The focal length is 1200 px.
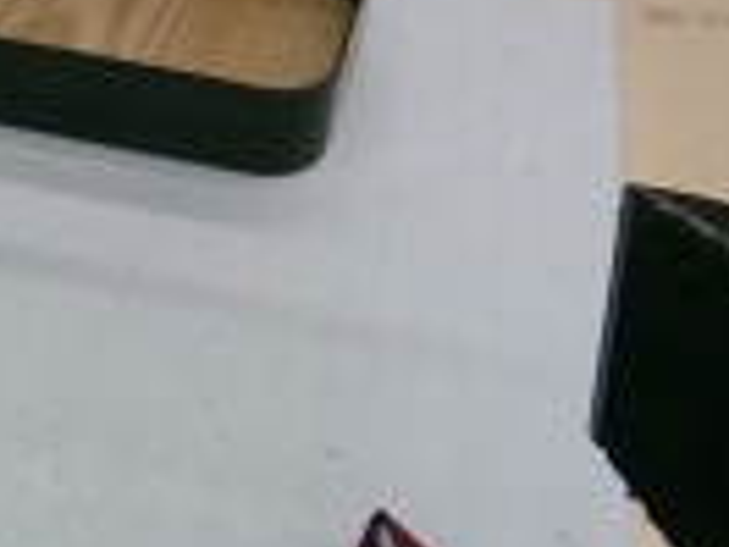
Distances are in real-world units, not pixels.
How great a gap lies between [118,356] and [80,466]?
0.035 m

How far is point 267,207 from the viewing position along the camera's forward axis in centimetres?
33.8

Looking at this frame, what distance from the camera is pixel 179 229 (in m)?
0.325

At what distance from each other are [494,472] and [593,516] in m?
0.022

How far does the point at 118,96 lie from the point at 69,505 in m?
0.130

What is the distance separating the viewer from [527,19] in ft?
1.440

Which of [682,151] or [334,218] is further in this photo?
[682,151]

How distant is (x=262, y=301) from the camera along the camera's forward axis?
1.017 ft

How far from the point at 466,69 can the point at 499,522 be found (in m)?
0.181

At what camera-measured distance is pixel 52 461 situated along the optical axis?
0.262 metres

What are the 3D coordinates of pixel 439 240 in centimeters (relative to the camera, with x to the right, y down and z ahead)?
(1.8, -0.9, 33.8)

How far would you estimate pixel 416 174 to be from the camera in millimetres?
359

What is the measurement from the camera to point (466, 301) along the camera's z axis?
0.322 m

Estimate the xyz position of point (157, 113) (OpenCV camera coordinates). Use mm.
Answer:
(-59, -46, 338)

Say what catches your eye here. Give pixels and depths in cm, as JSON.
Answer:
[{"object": "black tray", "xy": [57, 13], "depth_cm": 38.2}]

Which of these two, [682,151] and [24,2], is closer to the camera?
[24,2]

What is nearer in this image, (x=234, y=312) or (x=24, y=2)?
(x=234, y=312)

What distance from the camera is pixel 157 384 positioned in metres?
0.283
